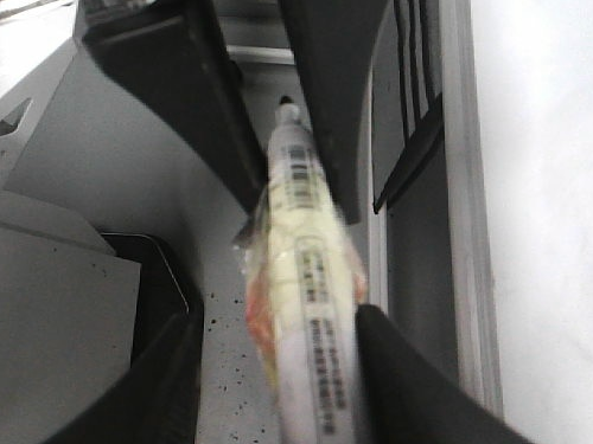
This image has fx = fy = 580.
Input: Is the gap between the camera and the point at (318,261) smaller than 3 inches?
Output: no
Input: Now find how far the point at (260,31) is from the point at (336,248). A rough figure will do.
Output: Roughly 50 inches.
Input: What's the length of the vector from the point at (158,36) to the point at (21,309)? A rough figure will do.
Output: The distance is about 24 inches.
